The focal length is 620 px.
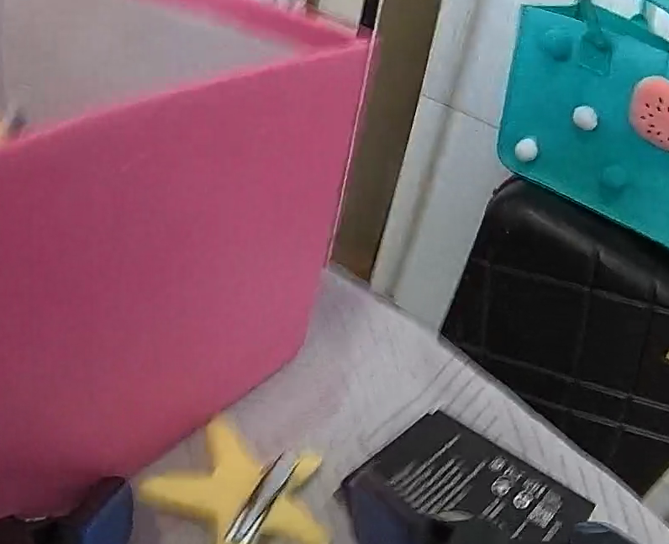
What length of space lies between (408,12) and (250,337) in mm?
1054

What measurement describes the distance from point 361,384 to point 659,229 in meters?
0.56

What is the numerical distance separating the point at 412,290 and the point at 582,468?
0.92 metres

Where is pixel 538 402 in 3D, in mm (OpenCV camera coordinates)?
(254, 152, 734)

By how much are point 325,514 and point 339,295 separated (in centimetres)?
9.3

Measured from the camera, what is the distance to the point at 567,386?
70.6cm

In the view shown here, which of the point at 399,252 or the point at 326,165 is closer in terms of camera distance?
the point at 326,165

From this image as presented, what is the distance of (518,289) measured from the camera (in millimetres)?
700

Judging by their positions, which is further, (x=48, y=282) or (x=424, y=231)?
(x=424, y=231)

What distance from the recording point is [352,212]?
1313 mm

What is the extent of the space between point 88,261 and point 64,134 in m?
0.03

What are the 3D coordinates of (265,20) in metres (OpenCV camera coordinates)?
(-0.018, -0.075, 0.176)

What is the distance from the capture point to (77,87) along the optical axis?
241mm

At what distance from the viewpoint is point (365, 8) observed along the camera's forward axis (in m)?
0.69

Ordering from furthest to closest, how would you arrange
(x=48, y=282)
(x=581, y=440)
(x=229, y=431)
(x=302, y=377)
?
(x=581, y=440)
(x=302, y=377)
(x=229, y=431)
(x=48, y=282)

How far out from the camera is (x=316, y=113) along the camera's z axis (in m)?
0.15

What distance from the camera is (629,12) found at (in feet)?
2.29

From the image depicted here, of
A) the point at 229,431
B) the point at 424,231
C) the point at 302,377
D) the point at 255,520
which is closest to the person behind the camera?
the point at 255,520

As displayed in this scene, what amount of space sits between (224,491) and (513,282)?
58.9 centimetres

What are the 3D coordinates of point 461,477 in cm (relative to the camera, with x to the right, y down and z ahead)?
(4.0, 6.1, 18.1)

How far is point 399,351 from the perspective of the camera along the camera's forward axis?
226mm

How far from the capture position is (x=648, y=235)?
0.64 meters

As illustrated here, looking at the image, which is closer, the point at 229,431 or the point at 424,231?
the point at 229,431
